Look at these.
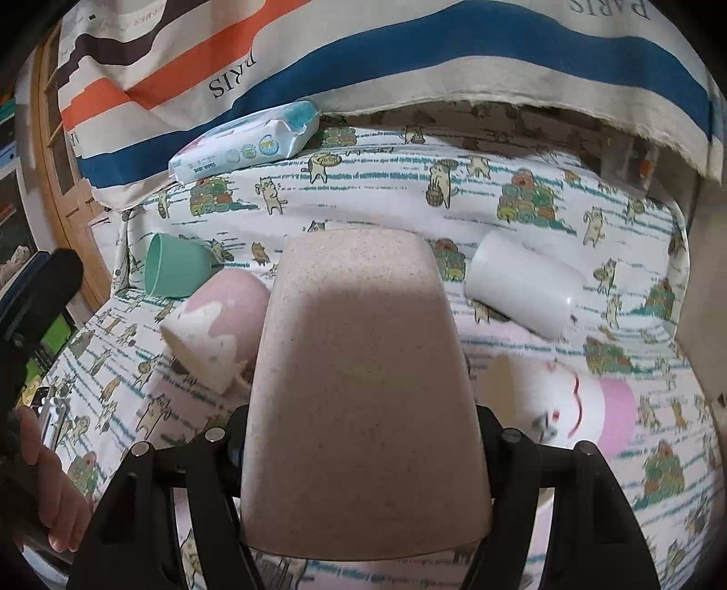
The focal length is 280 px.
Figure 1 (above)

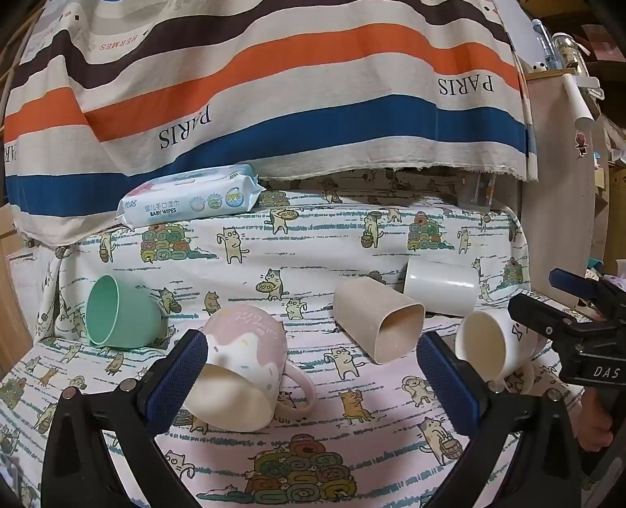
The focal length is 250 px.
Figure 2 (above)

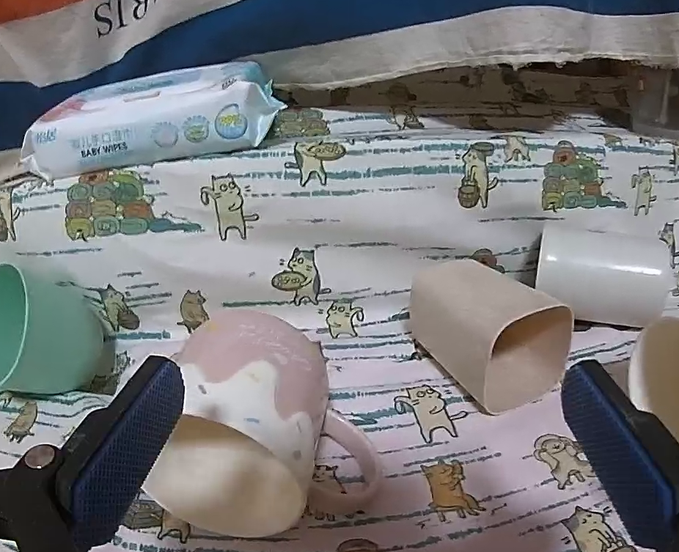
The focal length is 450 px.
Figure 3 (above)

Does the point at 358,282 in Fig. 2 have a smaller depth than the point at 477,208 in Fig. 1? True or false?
false

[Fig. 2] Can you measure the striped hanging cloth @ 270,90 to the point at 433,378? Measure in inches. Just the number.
15.9

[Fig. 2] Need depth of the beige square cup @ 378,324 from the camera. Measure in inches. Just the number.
9.1

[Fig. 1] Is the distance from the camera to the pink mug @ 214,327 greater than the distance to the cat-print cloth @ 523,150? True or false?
false

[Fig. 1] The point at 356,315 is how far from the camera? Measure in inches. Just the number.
3.2

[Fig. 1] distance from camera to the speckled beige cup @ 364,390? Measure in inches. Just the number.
2.7

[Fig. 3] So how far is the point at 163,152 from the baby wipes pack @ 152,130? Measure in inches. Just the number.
0.8

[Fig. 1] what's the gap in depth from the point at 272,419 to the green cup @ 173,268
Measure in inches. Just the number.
9.6

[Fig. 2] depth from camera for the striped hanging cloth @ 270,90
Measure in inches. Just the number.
12.7

